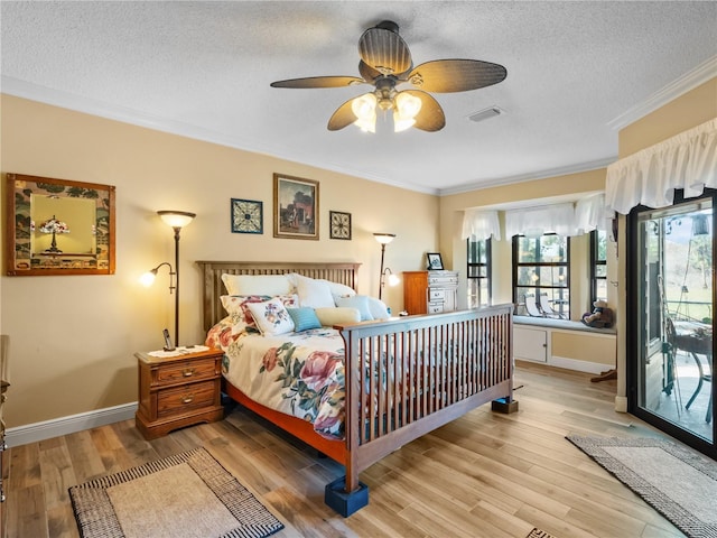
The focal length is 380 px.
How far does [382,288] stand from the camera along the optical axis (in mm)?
5273

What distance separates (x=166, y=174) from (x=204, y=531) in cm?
276

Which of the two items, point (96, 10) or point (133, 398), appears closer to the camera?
point (96, 10)

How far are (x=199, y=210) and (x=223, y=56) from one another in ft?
5.22

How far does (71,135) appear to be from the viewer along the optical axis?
2857 mm

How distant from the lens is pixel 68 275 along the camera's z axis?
2840mm

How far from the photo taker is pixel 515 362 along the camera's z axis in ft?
16.7

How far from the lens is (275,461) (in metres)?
2.47

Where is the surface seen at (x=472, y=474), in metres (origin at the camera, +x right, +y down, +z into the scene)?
(0.69, 1.25, 2.29)

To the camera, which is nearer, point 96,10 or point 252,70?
point 96,10

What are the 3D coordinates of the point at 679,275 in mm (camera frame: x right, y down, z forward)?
(2484, 48, 2904)

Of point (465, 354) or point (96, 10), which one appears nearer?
point (96, 10)

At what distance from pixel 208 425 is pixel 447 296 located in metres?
3.71

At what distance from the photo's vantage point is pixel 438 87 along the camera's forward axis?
2.02 meters

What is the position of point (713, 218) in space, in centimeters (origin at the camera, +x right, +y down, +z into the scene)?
(238, -34, 252)

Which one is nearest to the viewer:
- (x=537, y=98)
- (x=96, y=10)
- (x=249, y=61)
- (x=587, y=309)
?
(x=96, y=10)

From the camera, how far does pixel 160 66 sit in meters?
2.40

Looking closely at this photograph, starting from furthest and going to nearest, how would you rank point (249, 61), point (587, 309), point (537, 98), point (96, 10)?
point (587, 309) > point (537, 98) > point (249, 61) > point (96, 10)

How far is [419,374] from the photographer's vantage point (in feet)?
7.93

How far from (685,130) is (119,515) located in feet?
13.7

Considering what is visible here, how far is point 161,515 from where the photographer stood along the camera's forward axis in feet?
6.31

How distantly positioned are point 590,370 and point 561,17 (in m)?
4.04

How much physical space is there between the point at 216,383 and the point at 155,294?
0.96m
